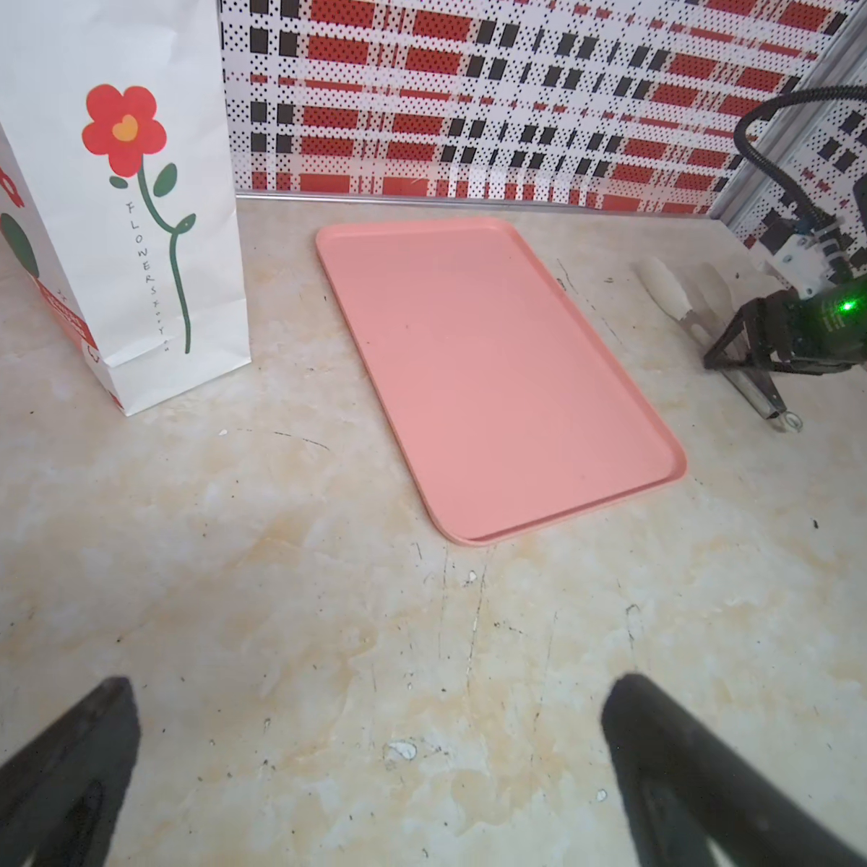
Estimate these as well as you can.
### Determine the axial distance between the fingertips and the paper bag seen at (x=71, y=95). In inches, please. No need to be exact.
8 inches

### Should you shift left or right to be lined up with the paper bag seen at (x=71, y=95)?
left

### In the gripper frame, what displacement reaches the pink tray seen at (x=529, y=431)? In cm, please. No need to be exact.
15 centimetres right, then 11 centimetres down, then 34 centimetres forward

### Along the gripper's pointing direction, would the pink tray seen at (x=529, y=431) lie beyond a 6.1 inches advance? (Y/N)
Y

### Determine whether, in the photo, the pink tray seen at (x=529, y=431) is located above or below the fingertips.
above

